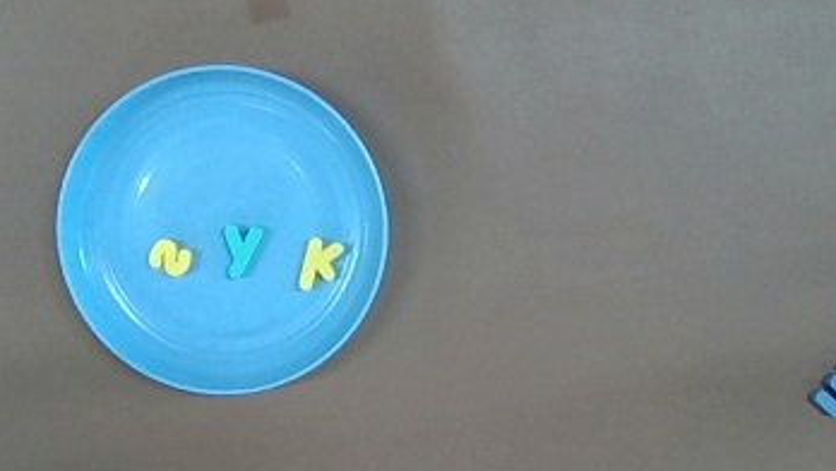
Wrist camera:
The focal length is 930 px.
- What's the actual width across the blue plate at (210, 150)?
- 19.8cm.
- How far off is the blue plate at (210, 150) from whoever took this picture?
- 57.3cm.
